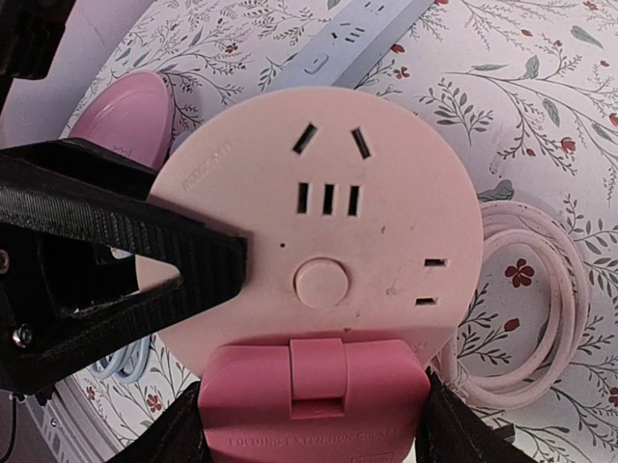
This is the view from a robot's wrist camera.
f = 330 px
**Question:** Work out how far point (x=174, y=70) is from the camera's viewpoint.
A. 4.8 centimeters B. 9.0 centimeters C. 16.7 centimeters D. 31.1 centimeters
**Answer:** D

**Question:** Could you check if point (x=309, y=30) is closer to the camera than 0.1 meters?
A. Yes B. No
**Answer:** B

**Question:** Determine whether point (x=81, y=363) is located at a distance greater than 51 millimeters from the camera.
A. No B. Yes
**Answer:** B

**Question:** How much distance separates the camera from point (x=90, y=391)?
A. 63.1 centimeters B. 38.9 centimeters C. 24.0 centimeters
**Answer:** C

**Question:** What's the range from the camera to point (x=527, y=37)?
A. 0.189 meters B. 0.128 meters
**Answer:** A

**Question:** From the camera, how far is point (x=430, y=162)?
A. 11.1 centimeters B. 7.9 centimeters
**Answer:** B

